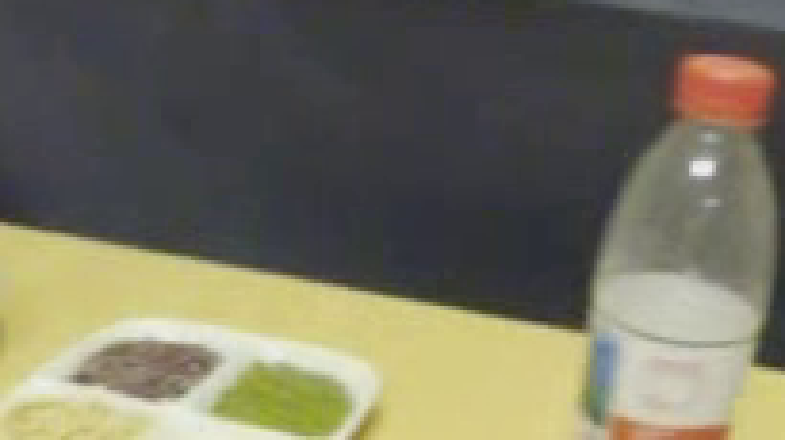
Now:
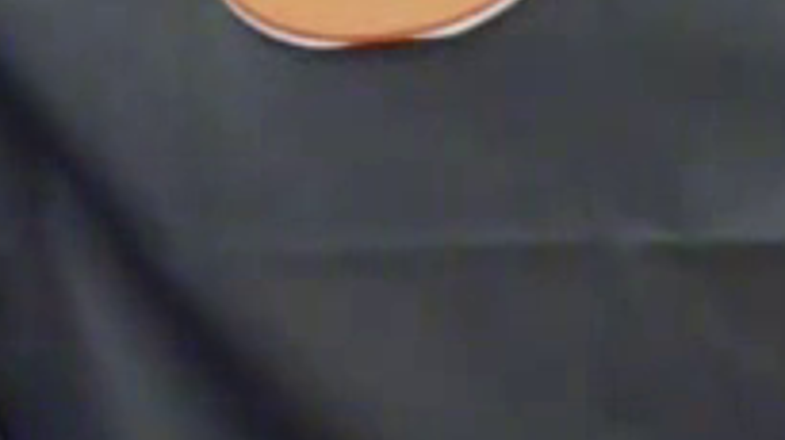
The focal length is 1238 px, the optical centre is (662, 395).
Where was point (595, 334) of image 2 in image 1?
[162, 55]
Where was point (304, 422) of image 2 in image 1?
out of view
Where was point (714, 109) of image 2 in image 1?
out of view
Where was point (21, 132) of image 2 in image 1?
out of view
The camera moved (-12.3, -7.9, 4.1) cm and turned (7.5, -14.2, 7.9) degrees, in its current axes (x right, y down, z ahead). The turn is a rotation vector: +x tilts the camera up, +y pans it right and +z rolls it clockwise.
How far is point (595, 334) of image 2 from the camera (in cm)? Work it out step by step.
In image 1: (162, 55)
Lens distortion: too large to triangulate
Depth by eye ~ 82.8 cm
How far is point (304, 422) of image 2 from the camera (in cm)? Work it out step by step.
In image 1: out of view, so can't triangulate
Depth by eye ~ 89.9 cm
